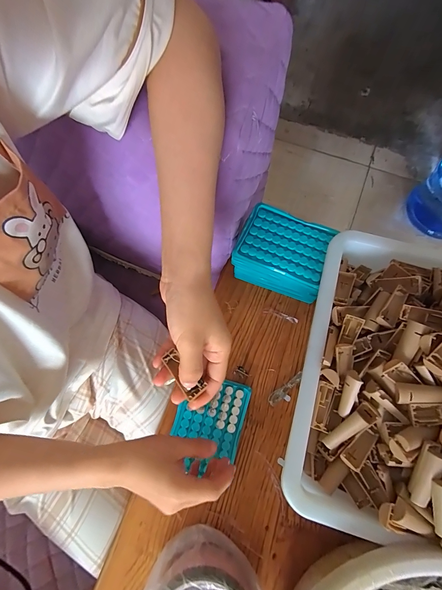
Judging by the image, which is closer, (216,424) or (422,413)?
(422,413)

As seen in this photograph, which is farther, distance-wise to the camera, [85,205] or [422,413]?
[85,205]

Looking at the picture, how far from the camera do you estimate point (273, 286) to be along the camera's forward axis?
17.62 inches

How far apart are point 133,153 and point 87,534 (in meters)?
0.49

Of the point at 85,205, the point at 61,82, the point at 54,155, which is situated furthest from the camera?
the point at 85,205

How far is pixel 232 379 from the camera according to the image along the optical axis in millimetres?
431

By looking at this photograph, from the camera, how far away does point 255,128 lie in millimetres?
303

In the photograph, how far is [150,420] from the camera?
1.390 feet

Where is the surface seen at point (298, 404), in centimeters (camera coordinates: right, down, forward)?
(8.6, 12.0, 31.8)

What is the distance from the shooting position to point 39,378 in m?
0.36

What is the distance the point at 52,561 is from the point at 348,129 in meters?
1.49

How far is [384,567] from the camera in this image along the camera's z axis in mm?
254

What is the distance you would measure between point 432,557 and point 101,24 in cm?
50.1

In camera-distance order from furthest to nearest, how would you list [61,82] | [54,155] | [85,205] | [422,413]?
1. [85,205]
2. [54,155]
3. [422,413]
4. [61,82]

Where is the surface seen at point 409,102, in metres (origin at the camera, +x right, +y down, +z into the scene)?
(0.783, -0.798, 1.202)

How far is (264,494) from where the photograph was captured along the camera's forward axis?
1.295 ft

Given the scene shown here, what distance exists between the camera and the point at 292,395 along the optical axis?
1.401 feet

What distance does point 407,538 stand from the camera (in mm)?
272

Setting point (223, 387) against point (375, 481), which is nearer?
point (375, 481)

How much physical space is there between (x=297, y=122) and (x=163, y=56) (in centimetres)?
118.7

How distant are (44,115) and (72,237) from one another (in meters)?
0.14

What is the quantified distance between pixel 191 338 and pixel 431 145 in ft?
4.42

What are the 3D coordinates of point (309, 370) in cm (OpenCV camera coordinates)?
(9.7, 8.2, 31.8)
